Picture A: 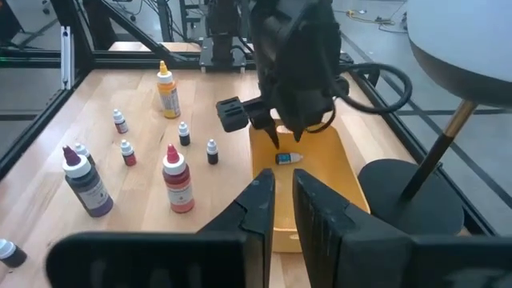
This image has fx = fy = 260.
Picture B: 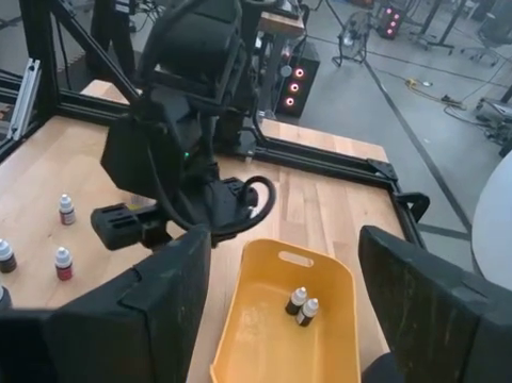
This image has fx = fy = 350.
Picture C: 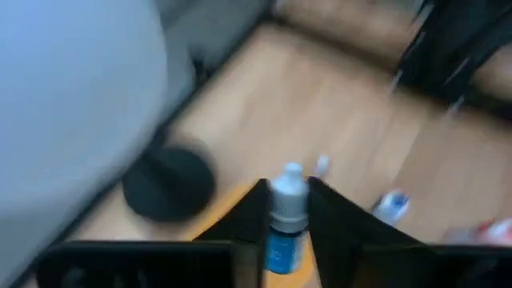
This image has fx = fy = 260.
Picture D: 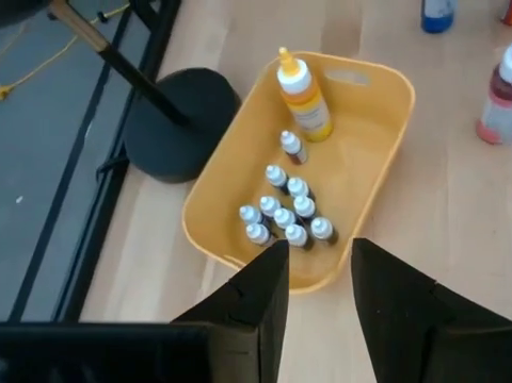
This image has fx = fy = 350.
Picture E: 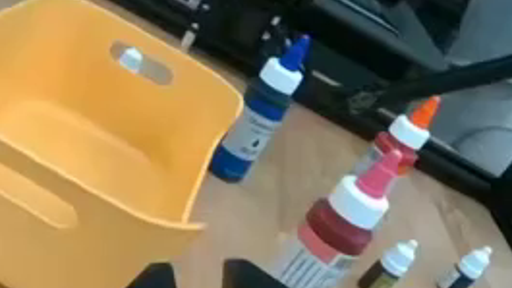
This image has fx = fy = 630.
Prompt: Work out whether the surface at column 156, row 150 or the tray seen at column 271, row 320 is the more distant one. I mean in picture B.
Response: the tray seen at column 271, row 320

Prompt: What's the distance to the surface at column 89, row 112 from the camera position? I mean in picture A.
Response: 21.6 inches

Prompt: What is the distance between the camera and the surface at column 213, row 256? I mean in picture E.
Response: 14.5 inches

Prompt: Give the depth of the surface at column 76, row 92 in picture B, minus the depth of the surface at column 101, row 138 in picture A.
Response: 9.4 inches

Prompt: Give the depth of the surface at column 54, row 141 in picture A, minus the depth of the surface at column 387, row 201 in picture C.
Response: 6.4 inches

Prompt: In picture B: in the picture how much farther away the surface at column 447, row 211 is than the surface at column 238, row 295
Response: 75.6 inches

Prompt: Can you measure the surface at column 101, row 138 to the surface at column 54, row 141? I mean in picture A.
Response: 3.3 inches

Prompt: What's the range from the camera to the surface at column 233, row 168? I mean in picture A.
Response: 17.8 inches

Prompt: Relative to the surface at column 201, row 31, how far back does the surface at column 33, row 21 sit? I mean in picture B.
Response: 11.8 inches

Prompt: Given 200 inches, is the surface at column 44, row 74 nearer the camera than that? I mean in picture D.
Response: yep

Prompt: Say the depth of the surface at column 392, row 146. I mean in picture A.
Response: 20.5 inches

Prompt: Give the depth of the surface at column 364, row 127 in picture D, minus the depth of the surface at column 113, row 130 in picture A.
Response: -6.2 inches

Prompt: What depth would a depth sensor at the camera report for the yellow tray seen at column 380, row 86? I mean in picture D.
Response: 11.8 inches

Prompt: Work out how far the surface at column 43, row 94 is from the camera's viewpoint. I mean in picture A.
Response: 80.0 inches

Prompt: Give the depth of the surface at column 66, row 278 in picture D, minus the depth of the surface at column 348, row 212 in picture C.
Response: 13.5 inches

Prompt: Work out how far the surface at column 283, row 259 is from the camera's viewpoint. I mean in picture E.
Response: 13.7 inches

